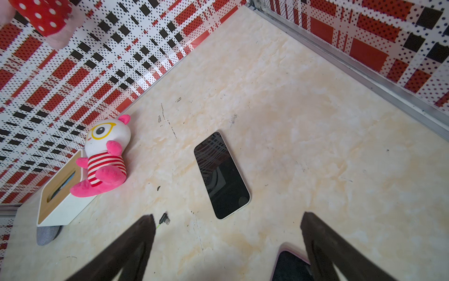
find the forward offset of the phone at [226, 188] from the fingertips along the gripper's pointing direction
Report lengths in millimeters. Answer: about 153 mm
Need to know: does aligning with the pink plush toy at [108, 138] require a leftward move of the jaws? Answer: yes
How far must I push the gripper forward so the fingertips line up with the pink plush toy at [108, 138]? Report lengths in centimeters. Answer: about 29.4 cm
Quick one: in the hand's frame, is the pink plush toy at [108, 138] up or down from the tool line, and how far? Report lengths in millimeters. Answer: 91 mm down
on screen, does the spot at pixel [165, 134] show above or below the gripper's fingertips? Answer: above
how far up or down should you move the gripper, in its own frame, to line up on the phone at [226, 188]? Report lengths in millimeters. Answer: 115 mm down
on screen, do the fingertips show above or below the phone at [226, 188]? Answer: below
